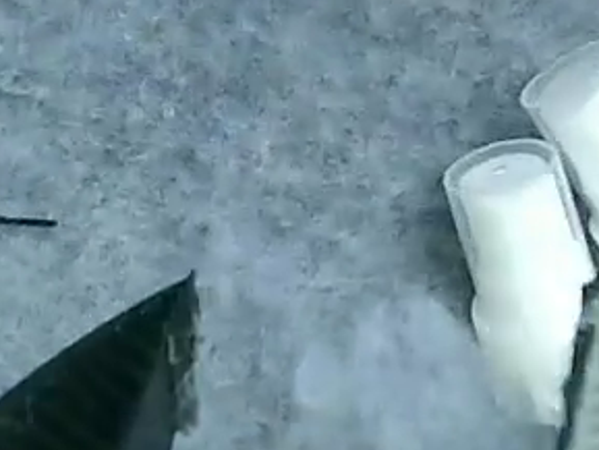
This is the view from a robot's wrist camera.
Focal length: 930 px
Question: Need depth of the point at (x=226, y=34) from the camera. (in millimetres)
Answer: Estimated at 151mm.

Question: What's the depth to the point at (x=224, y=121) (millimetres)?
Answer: Roughly 155mm.

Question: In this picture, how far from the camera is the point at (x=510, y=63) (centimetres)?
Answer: 15.4cm, roughly.

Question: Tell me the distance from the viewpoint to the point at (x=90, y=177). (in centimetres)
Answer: 15.7cm.

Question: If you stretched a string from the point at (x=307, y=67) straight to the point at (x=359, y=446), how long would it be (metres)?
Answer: About 0.068m, straight-line.

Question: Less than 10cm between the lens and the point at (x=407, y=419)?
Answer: No.

